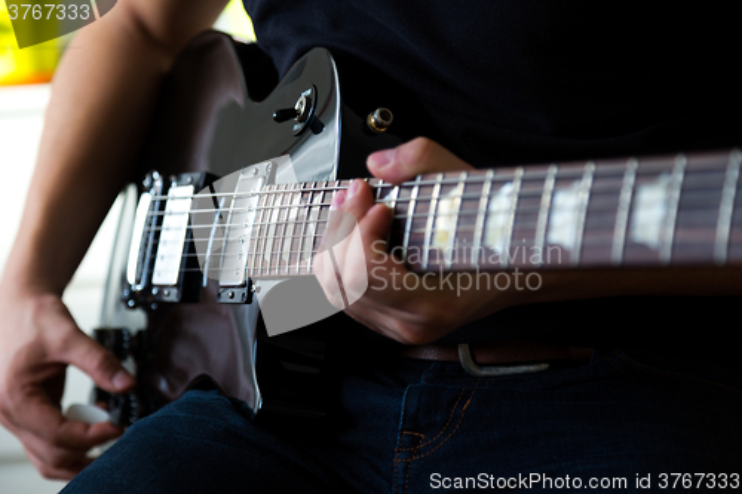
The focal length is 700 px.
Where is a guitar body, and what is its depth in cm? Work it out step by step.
Position in the image: (221, 146)
Edges: (201, 383), (257, 48)
Span in pixels = sqrt((257 - 201)**2 + (383 - 48)**2) = 340 px
Real span ~ 26.0 cm
Distance from the camera = focal length * real span / span in pixels = 700 * 26.0 / 340 = 53.5 cm
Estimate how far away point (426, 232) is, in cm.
35.2
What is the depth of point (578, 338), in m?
0.43
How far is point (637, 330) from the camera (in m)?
0.43
